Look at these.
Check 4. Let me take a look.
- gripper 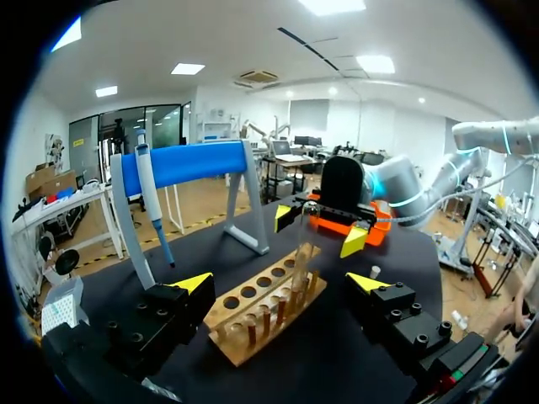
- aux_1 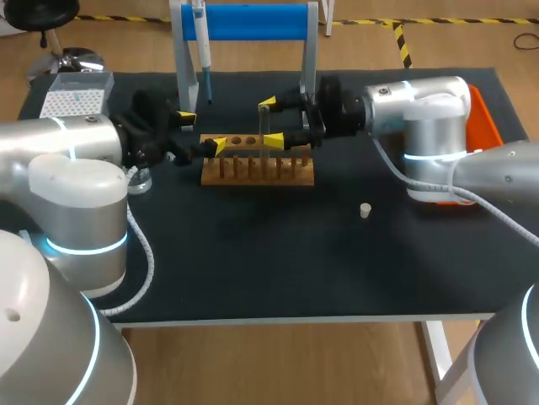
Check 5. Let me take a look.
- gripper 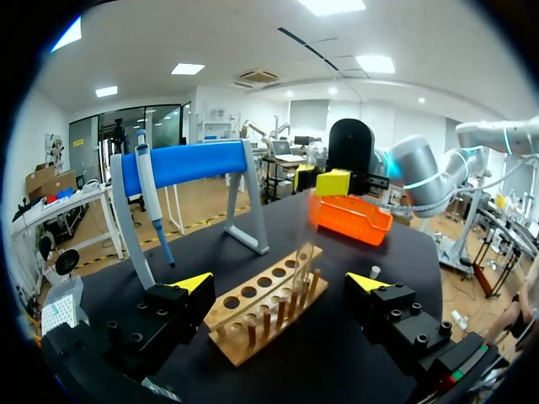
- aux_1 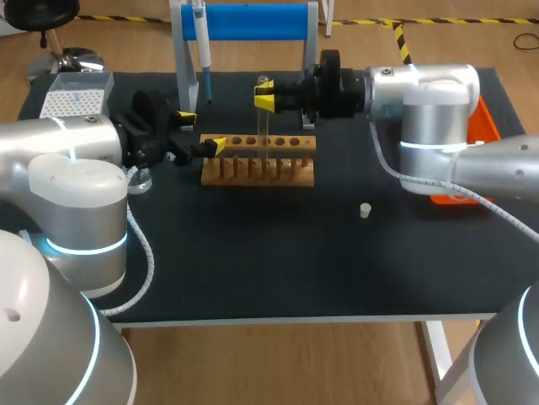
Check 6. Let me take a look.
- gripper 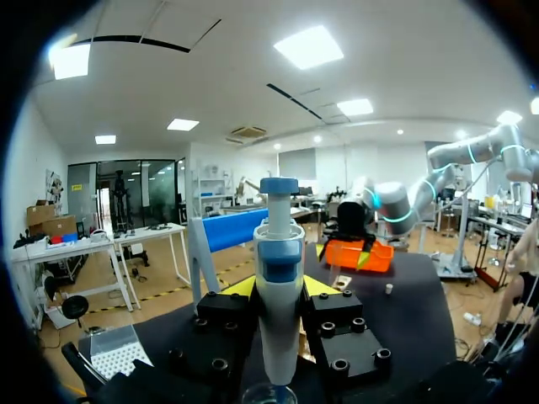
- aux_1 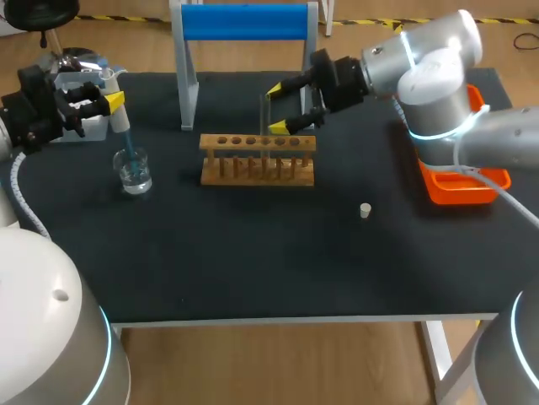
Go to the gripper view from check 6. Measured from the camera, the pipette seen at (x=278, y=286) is 0.09 metres away.
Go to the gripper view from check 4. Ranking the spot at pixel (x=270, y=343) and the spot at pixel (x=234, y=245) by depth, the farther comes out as the spot at pixel (x=234, y=245).
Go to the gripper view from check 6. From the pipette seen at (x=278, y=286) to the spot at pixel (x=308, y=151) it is 6.31 metres.
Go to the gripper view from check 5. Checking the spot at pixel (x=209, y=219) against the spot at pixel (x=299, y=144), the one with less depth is the spot at pixel (x=209, y=219).
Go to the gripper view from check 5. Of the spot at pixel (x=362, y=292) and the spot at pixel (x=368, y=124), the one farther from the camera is the spot at pixel (x=368, y=124).
